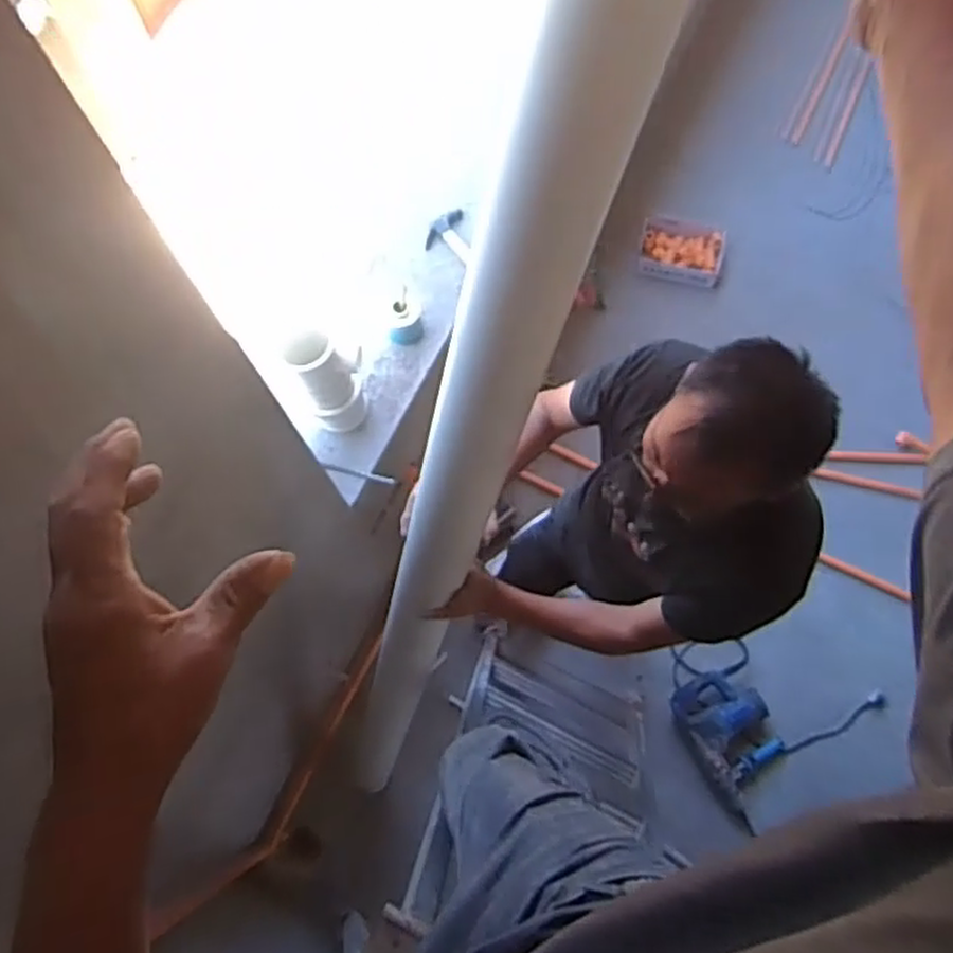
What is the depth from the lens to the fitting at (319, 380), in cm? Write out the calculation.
Opposite edges: (299, 329), (357, 428)
Real size across the view ≈ 23.2 cm
Apparent size = √((357 − 299)² + (428 − 329)²) = 115 px
Focal length ≈ 810 px
Distance = focal length × real size / apparent size = 810 × 23.2 / 115 = 163.4 cm
